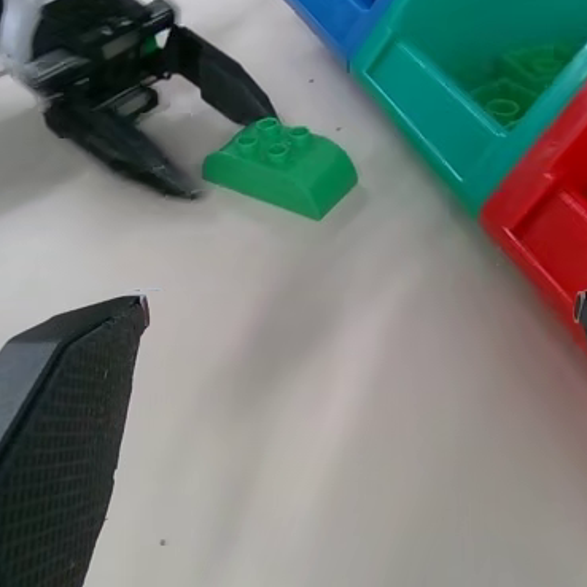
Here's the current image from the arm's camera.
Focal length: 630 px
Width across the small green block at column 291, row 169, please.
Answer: 3.4 centimeters.
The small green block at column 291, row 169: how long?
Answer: 5.5 centimeters.
